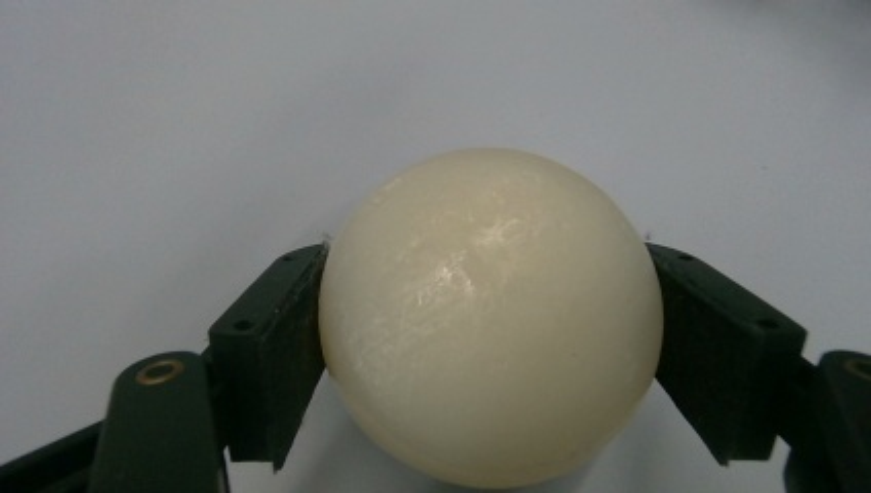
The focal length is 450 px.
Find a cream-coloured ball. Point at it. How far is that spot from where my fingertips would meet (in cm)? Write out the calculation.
Where the fingertips would meet: at (473, 276), depth ≈ 11.4 cm
Cream-coloured ball: at (491, 302), depth ≈ 7.1 cm
Ahead = object depth - fingertip depth = 7.1 - 11.4 = -4.3 cm
Right of the fingertips ≈ -0.1 cm
Down from the fingertips ≈ 0.1 cm
Distance = √(ahead² + right² + down²) = √((-4.3)² + (-0.1)² + 0.1²) = 4.3 cm
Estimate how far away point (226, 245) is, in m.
0.135
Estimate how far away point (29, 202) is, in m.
0.142
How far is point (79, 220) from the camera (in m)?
0.139
